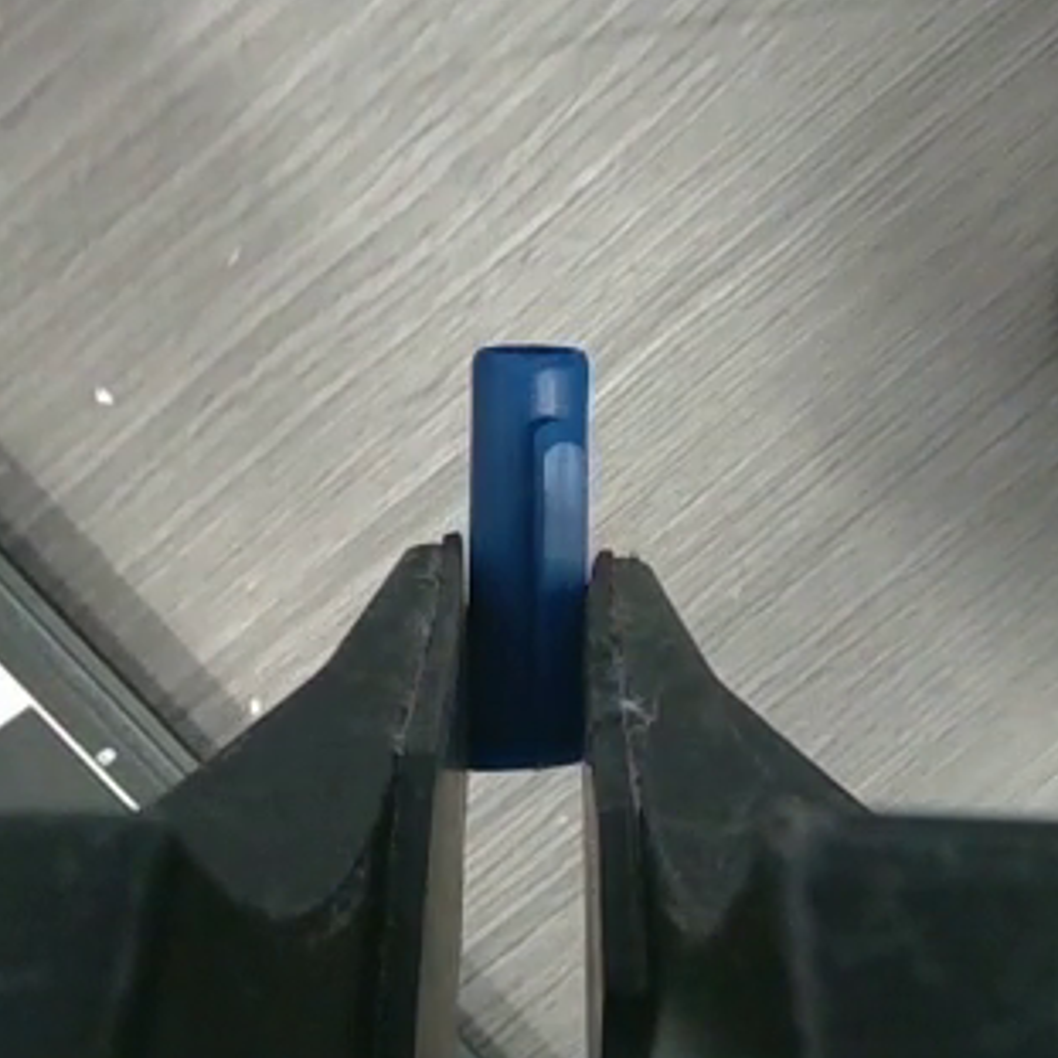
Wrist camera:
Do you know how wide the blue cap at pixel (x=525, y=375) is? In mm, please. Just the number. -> 11
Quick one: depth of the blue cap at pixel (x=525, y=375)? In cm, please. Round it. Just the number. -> 13
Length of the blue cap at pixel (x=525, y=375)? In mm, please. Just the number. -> 38
